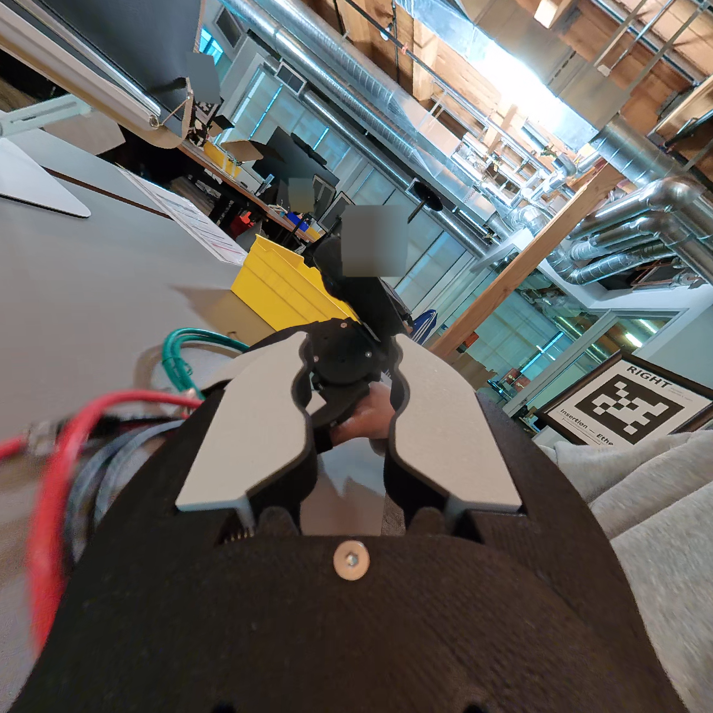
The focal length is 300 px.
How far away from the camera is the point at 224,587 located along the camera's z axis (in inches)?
1.84

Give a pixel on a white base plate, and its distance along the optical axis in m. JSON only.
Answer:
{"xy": [35, 185], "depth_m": 0.333}

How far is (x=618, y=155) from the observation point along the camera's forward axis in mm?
2145

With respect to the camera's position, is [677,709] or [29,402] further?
[29,402]

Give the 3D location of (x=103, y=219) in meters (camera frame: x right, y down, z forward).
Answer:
(-0.329, -0.178, 0.389)

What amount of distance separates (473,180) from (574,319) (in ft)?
9.288

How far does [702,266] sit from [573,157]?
134.6 cm

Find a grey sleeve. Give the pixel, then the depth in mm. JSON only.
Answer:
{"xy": [636, 501], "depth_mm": 281}

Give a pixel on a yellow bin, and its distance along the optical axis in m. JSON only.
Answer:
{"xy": [281, 285], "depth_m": 0.478}

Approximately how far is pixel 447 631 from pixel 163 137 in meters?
0.512

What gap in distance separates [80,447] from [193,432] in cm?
13.5

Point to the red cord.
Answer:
[50,501]

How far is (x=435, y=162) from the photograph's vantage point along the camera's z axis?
483.8cm

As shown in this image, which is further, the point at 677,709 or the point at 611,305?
the point at 611,305

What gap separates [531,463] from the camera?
7.0cm

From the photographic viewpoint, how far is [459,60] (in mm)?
3572

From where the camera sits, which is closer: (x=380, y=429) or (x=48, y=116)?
(x=380, y=429)

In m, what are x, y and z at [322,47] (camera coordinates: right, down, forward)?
(-0.501, -4.509, 4.363)

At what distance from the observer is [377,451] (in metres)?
0.375

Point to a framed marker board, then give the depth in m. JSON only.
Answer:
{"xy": [632, 405], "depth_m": 0.761}

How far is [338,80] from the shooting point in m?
4.774

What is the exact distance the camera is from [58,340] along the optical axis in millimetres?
206
